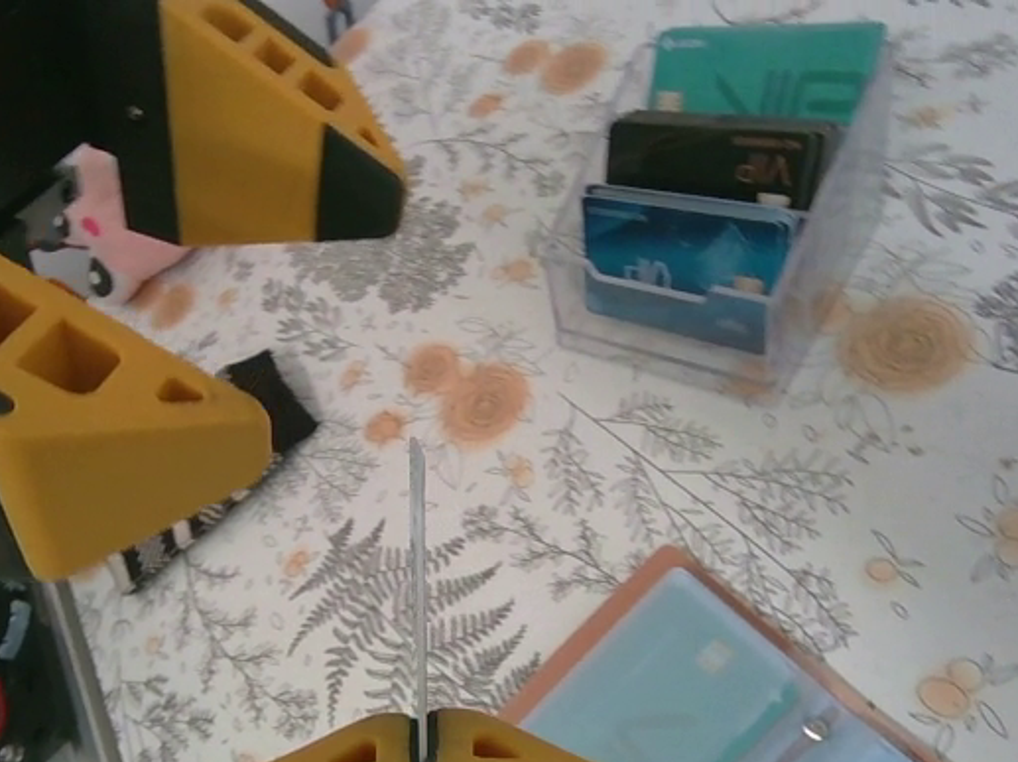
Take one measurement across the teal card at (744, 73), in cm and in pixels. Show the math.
Actual size ≈ 8.6 cm
Edges: (650, 73), (873, 73)
Size in the image = 873 − 650 = 223 px
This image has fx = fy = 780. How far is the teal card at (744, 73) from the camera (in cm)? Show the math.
Distance = focal length × actual size ÷ size in the image = 780 × 8.6 ÷ 223 = 30.1 cm
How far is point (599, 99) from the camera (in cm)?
42.6
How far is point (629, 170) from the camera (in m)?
0.323
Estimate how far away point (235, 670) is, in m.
0.378
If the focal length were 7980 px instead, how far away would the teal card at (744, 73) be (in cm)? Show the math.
Distance = focal length × actual size ÷ size in the image = 7980 × 8.6 ÷ 223 = 307.7 cm
